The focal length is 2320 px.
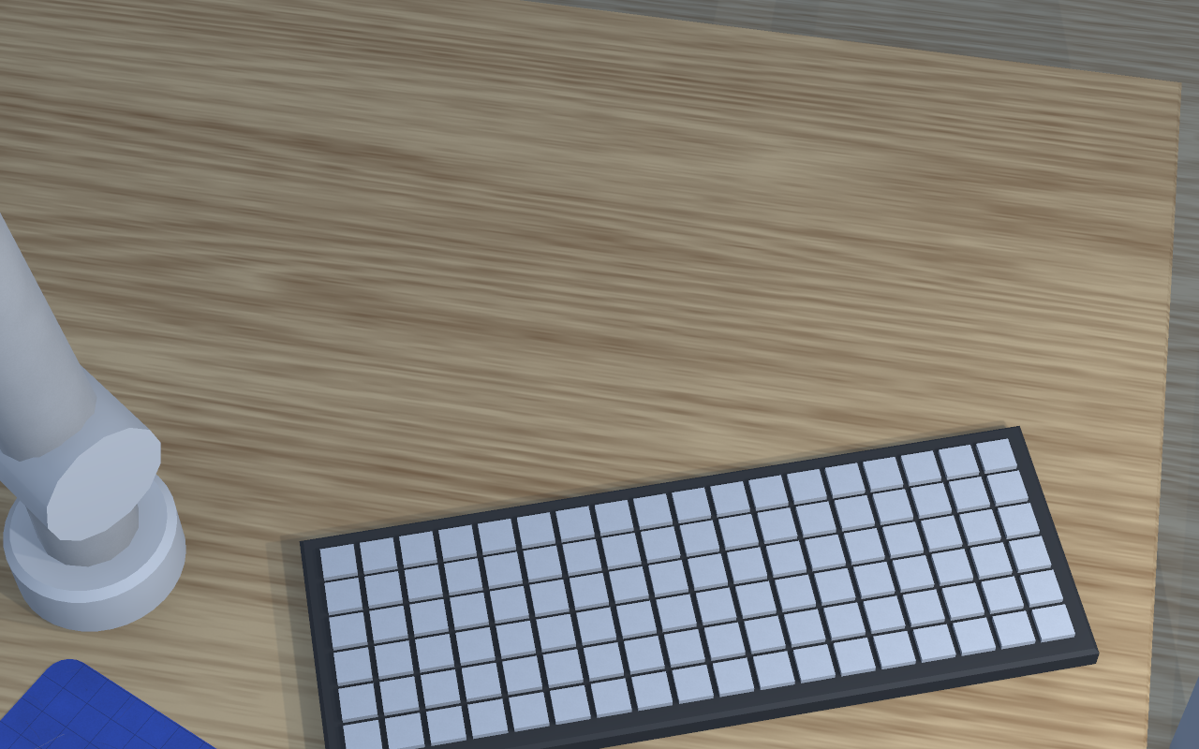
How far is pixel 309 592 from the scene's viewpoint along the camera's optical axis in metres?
1.093

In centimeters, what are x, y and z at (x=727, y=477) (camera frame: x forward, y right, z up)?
(112.8, 6.2, -5.0)

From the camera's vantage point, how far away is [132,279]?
122.2 centimetres

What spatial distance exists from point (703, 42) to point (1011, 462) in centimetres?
33.0

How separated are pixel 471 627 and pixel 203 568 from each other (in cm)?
13.9

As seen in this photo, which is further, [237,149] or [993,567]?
[237,149]

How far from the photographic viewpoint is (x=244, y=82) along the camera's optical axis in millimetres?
1303

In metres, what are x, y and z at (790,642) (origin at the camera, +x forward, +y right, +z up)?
(1.074, 0.088, -0.124)

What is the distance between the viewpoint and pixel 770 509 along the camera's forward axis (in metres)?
1.117

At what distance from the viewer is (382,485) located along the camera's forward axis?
1.144 metres

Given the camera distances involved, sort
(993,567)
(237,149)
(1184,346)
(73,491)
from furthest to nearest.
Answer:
(1184,346), (237,149), (993,567), (73,491)

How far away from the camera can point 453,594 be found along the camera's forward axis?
109.1cm

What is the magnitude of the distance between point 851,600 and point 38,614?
1.261 ft

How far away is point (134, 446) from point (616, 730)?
0.251 metres

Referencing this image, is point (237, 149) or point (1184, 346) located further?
point (1184, 346)

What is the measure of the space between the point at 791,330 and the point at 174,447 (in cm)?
32.0

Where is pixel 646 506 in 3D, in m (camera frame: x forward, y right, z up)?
(1.115, 0.023, -0.063)

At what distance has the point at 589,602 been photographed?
1084mm

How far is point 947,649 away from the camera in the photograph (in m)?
1.068

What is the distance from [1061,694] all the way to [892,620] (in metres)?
0.085

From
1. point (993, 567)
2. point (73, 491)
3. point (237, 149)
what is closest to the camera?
point (73, 491)

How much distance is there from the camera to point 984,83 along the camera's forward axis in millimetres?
1295
